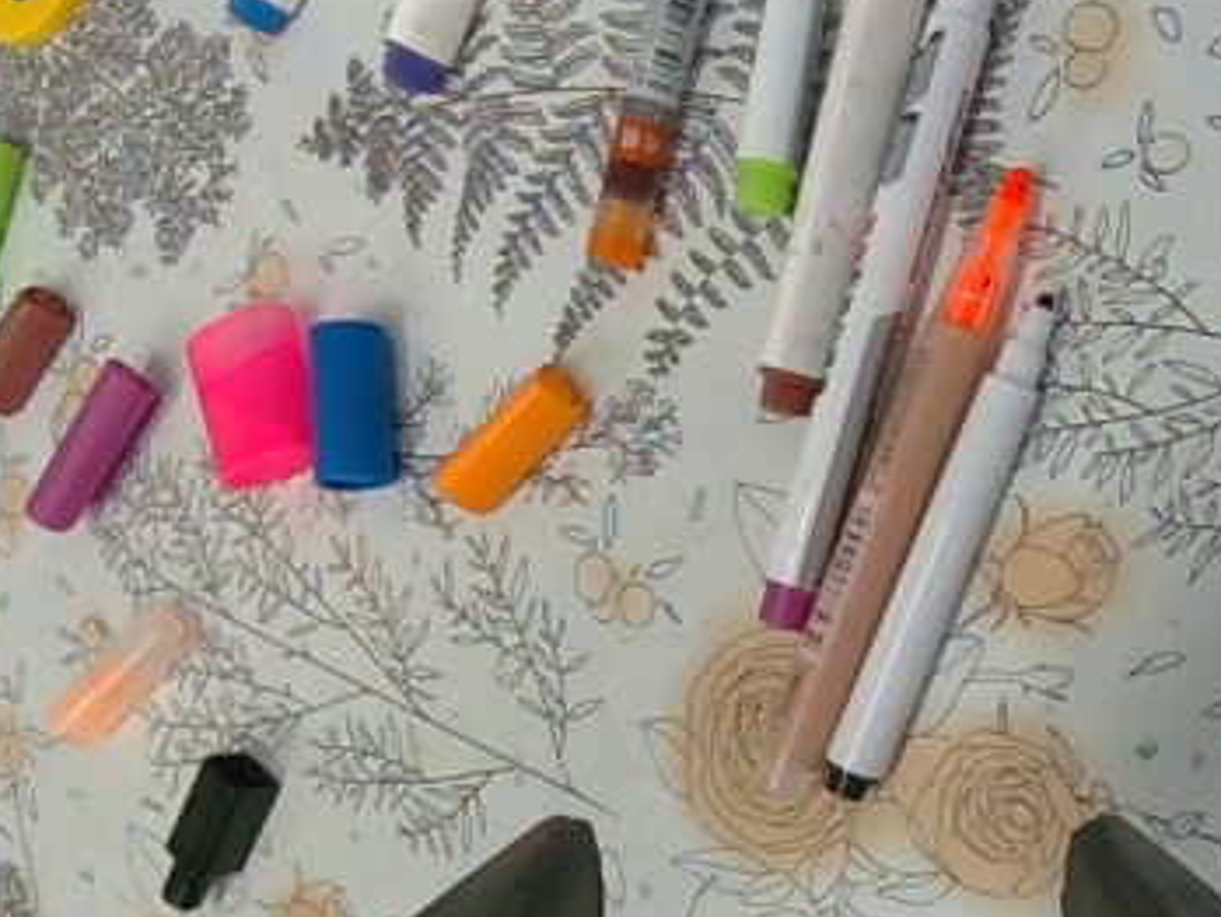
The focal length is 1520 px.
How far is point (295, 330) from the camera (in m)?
0.302
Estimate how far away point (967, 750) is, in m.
0.244
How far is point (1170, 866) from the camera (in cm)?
12.7
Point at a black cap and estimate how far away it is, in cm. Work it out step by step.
Pixel: (229, 796)
Endpoints: (182, 906), (249, 756)
Apparent size = sqrt((249 - 182)**2 + (906 - 756)**2) = 164 px
True size ~ 3.5 cm
Depth = focal length * true size / apparent size = 1520 * 3.5 / 164 = 32.4 cm
